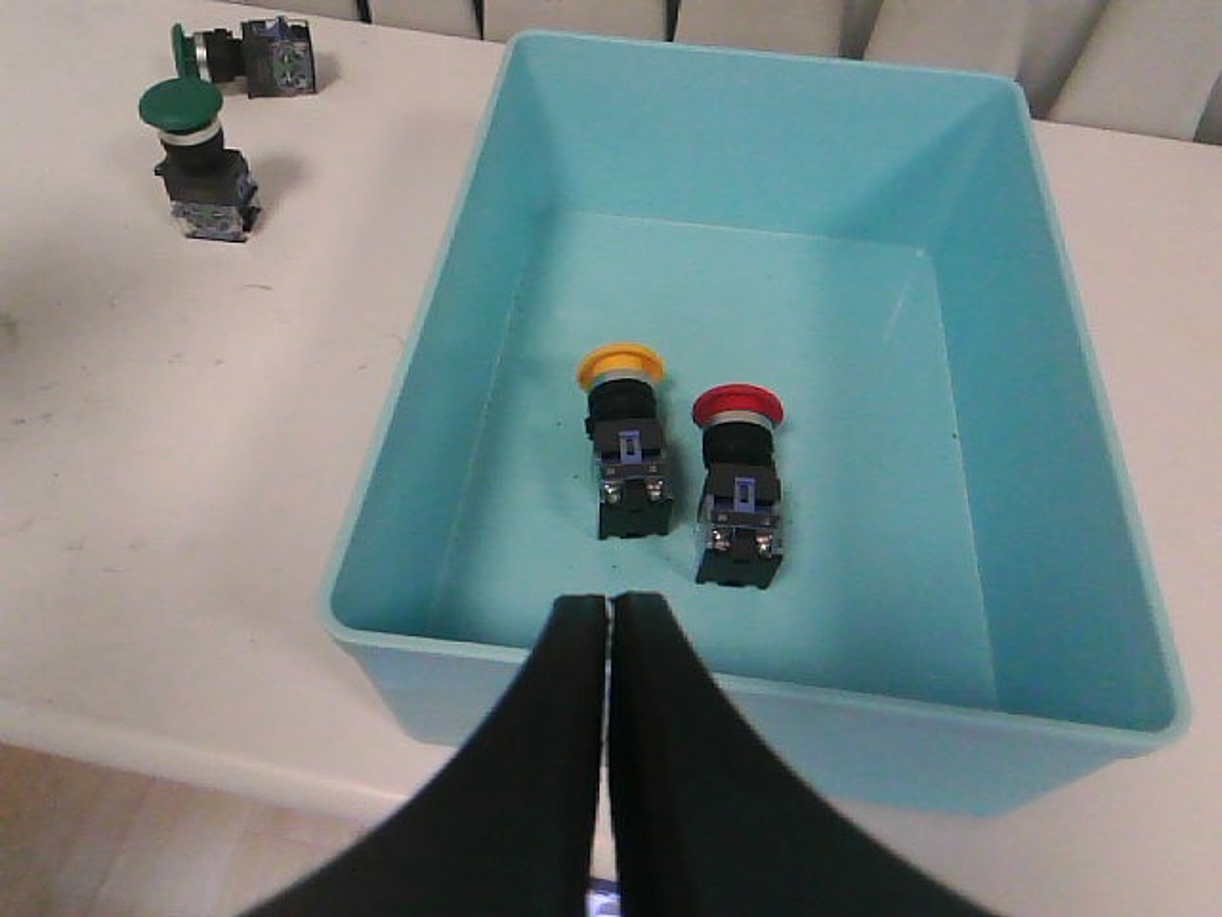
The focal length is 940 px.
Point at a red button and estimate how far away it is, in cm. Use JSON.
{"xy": [736, 461], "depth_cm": 37.0}
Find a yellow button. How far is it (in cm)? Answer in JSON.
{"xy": [623, 409], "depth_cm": 38.4}
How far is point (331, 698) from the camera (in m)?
0.351
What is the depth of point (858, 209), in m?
0.494
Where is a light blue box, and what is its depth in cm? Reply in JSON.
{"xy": [480, 285], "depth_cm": 40.3}
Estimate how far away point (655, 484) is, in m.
0.365
